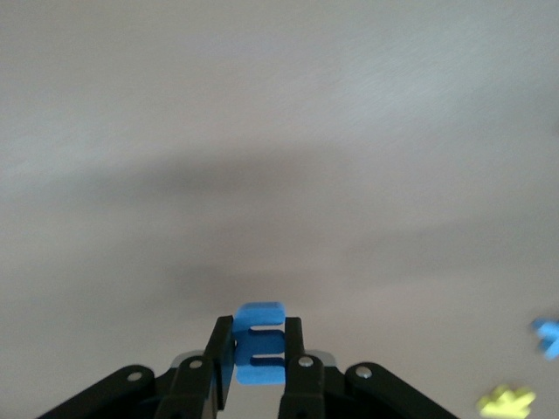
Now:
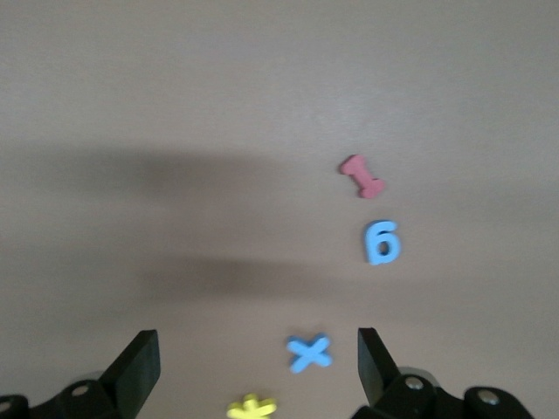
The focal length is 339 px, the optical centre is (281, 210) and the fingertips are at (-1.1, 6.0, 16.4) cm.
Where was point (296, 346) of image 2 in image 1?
[549, 329]
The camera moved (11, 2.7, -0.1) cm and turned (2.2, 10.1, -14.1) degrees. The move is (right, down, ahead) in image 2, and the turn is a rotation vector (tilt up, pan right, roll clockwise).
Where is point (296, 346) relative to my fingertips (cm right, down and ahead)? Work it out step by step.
In image 1: (549, 329)
Lens distortion: small
Corrected for the turn = (549, 329) rotated by (-2.2, -10.1, 14.1) degrees = (433, 380)
Disparity in x = 433 - 296 = 137 px
Pixels from centre = 433 - 281 = 152 px
Depth = (focal length * move right - pixels from centre * move ahead) / disparity = (339 * 11 - 152 * (-0.1)) / 137 = (3729 - (-15.2)) / 137 = 3744.2 / 137 = 27.3 cm
Right of the camera = (x - centre x) * depth / focal length = (296 - 281) * 27.3 / 339 = 1.2 cm
Down from the camera = (y - centre y) * depth / focal length = (346 - 210) * 27.3 / 339 = 11.0 cm
From the fingertips = (right, down, depth) - fingertips = (1.2, 11.0, 27.3) - (-1.1, 6.0, 16.4) = (2.3, 5.0, 10.9) cm
Would the fingertips close on that exact spot? no
